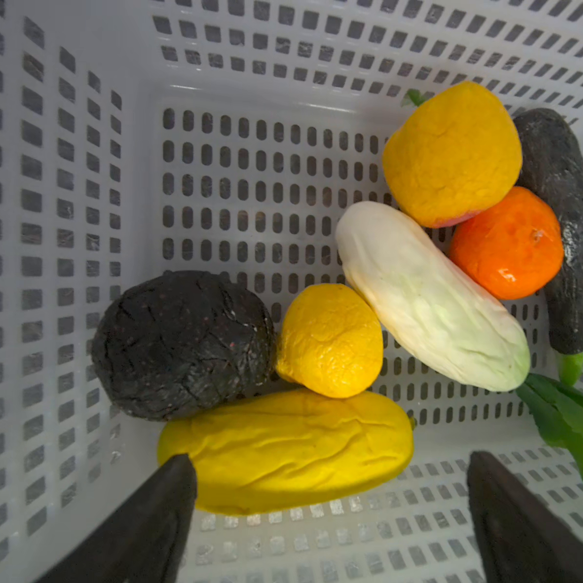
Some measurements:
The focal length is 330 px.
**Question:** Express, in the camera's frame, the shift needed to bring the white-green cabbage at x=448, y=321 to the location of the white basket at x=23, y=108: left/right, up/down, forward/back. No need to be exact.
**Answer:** Left: 17 centimeters, then up: 7 centimeters, then back: 5 centimeters

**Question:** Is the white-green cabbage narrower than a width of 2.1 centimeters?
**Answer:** No

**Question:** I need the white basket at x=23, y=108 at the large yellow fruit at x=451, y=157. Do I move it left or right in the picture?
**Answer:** Right

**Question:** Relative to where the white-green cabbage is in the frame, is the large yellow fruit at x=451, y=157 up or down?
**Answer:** Up

